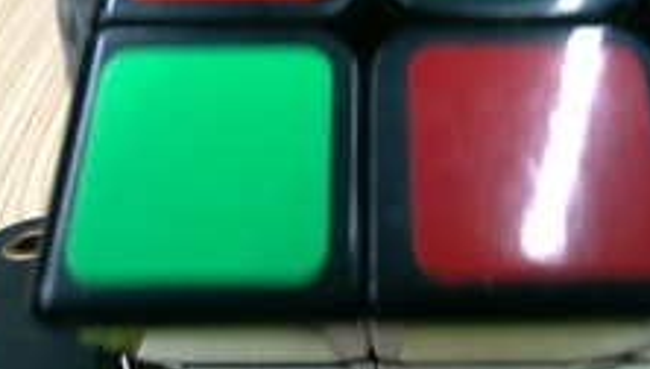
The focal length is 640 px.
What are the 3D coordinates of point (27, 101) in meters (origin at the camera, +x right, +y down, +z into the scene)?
(-0.106, -0.030, 0.238)

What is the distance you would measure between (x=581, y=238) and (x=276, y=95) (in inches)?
1.09

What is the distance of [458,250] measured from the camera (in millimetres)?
48

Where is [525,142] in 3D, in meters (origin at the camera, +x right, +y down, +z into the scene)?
(0.016, -0.003, 0.050)

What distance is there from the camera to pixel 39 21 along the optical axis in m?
0.26

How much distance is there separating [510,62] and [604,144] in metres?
0.01

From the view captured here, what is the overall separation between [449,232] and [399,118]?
0.42 inches

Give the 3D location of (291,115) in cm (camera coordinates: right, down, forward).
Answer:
(-0.3, -0.6, 5.5)

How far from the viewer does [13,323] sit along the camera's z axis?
7.1 centimetres

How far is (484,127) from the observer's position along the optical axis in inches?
2.03

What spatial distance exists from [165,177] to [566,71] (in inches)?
1.38

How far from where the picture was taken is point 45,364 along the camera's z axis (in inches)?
2.62

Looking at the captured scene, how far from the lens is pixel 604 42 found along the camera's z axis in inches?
2.06

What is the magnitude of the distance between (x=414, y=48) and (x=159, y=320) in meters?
0.03

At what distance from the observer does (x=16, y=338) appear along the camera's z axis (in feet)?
0.23

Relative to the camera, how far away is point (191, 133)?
0.184 ft

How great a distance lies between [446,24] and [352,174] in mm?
16

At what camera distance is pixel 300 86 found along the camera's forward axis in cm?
5.5
